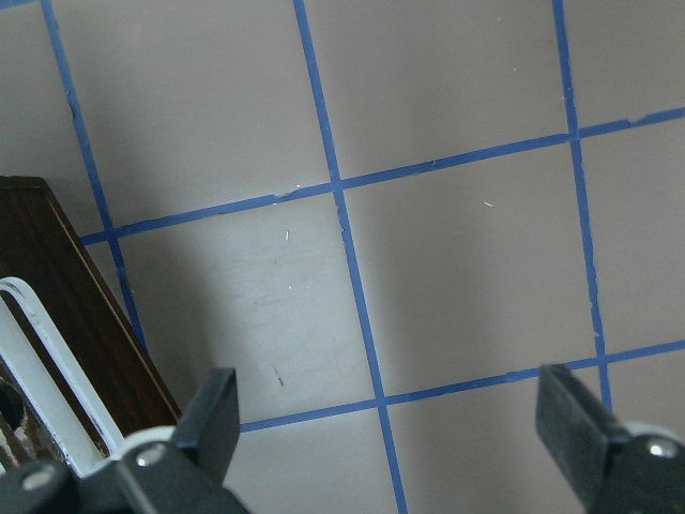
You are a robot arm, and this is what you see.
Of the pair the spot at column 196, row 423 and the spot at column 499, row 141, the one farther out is the spot at column 499, row 141.
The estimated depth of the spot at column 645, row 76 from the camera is 48 cm.
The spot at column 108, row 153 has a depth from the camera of 50 cm.
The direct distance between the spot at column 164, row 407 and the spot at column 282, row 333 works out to 14 cm.
